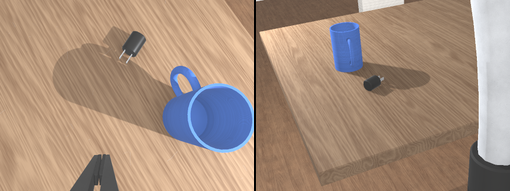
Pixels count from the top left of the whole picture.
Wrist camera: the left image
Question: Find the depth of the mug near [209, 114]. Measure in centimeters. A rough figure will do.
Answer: 31 centimeters

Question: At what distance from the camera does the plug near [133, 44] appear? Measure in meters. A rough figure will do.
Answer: 0.30 meters

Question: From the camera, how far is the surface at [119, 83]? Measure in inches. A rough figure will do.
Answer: 12 inches

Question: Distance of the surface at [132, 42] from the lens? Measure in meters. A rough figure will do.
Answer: 0.30 meters

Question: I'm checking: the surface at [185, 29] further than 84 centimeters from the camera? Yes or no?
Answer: No

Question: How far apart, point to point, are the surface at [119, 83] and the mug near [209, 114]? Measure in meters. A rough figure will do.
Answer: 0.14 meters

